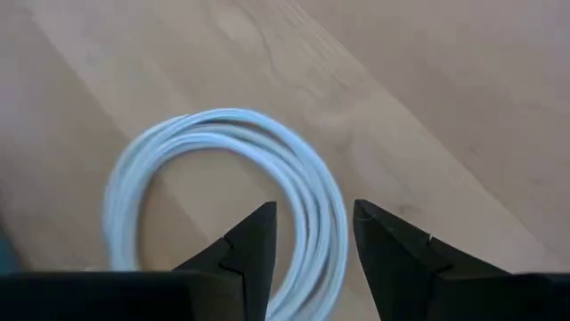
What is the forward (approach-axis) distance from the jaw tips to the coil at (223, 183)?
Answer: 71 mm
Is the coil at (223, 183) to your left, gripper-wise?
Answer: yep
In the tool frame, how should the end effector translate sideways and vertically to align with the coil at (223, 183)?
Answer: 50 mm to the left, then 21 mm down
